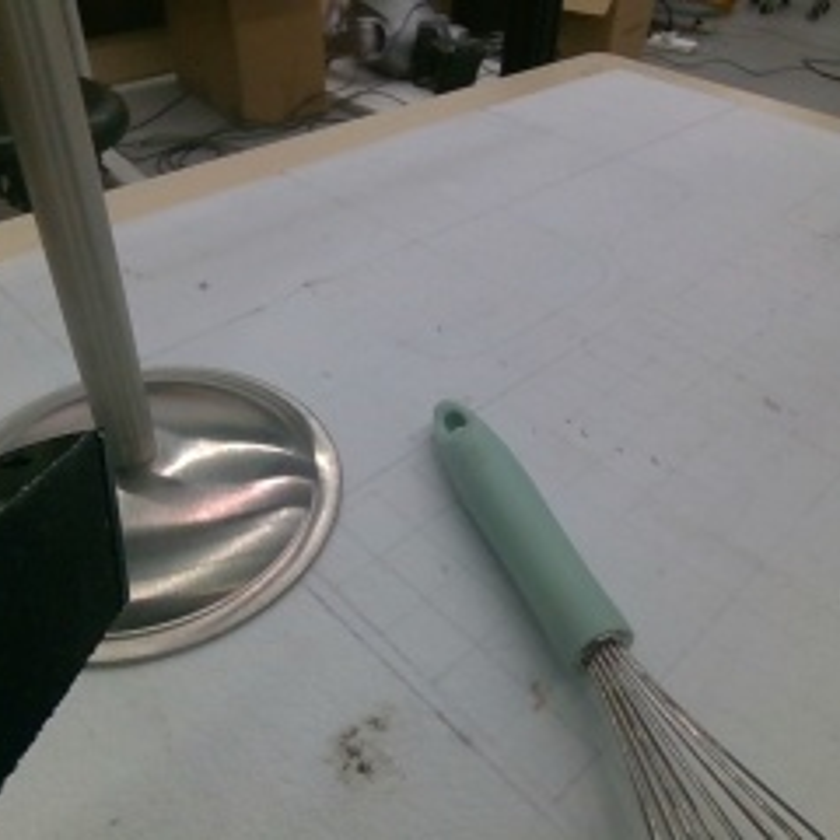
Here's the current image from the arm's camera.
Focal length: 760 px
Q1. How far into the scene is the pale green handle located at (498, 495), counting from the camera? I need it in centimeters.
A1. 25.8 centimeters

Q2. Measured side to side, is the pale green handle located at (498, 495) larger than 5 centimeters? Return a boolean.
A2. false

